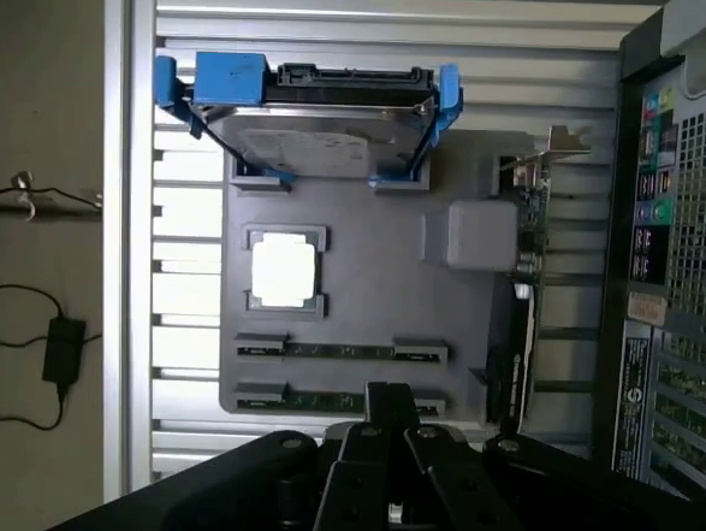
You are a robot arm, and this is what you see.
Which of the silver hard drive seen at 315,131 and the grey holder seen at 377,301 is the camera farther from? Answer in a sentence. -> The grey holder sits farther back.
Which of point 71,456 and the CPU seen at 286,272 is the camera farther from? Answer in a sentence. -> Point 71,456 sits farther back.
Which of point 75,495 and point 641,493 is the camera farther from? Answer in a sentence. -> Point 75,495 sits farther back.
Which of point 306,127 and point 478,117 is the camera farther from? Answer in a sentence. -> Point 478,117 sits farther back.
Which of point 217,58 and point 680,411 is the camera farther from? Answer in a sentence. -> Point 680,411 sits farther back.
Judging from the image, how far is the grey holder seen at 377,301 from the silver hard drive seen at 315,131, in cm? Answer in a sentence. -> I get 15.6 centimetres.
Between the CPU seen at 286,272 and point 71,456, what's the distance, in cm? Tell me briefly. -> Straight line: 127.4 centimetres.
